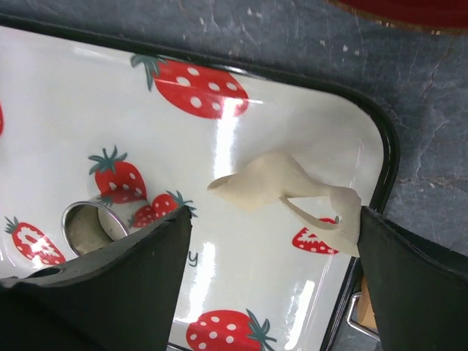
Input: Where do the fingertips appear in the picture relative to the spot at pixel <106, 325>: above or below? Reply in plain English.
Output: In the picture, the fingertips are above the spot at pixel <106, 325>.
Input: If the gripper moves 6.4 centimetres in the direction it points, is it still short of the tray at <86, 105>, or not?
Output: yes
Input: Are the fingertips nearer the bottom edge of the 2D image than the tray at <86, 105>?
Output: Yes.
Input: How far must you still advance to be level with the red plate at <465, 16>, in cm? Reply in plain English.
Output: To be level with the red plate, the gripper must still advance 7.9 centimetres.
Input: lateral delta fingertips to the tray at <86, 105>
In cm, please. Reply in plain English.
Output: In the left-right direction, the tray at <86, 105> is displaced from the claw by 14.0 centimetres to the left.
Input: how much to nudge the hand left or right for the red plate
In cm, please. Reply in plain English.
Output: Measured sideways from the fingers, the position of the red plate is 9.6 centimetres to the right.
